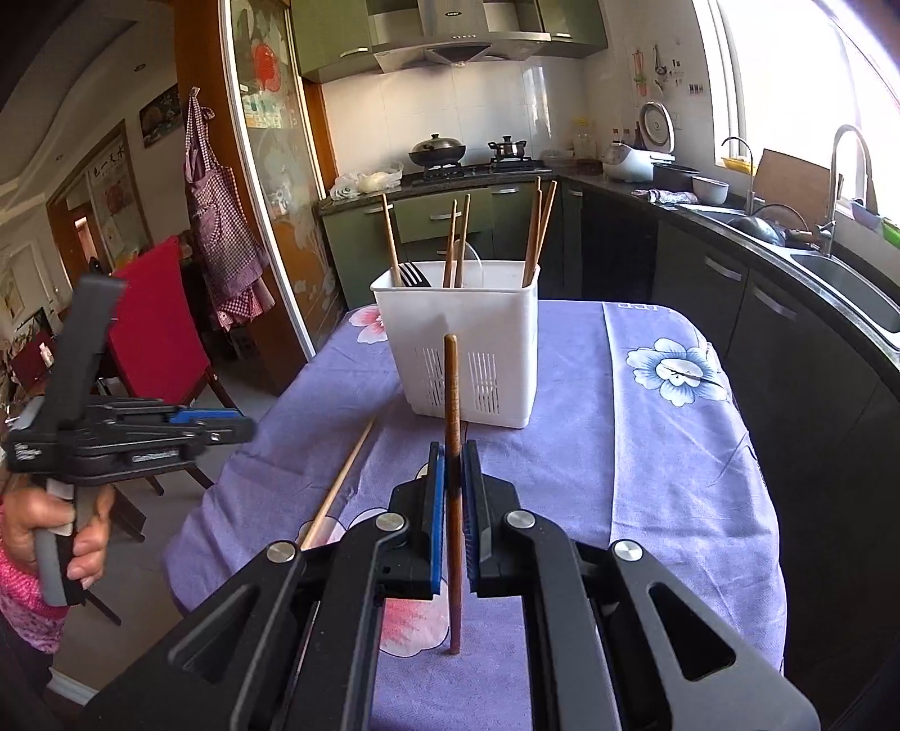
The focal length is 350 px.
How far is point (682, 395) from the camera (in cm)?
34.2
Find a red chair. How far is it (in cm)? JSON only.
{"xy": [152, 321], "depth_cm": 86.9}
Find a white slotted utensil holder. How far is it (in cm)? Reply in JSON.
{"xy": [467, 326], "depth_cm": 28.7}
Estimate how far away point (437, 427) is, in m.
0.37
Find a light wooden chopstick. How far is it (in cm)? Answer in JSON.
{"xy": [340, 480], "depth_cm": 32.7}
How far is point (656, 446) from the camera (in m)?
0.30
